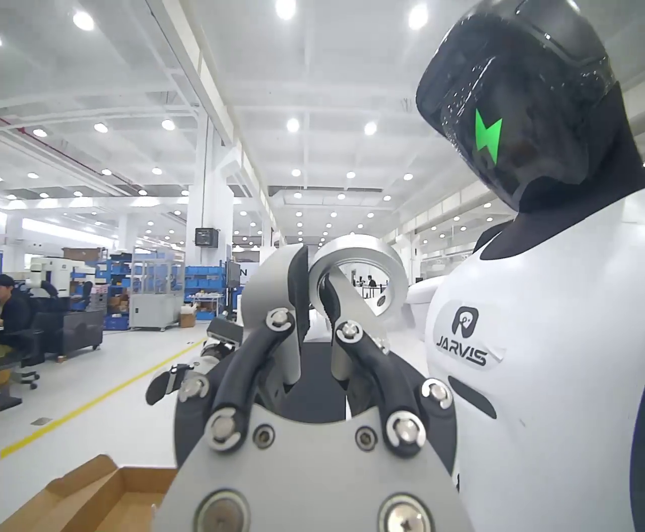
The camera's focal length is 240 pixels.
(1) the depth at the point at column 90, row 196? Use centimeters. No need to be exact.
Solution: Around 751 cm.
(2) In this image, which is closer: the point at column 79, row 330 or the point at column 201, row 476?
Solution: The closer one is the point at column 201, row 476.
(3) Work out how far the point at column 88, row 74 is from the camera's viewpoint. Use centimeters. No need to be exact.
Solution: 446 cm, roughly.
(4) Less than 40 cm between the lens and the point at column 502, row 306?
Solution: yes
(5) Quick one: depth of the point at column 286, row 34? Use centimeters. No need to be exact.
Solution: 406 cm from the camera.
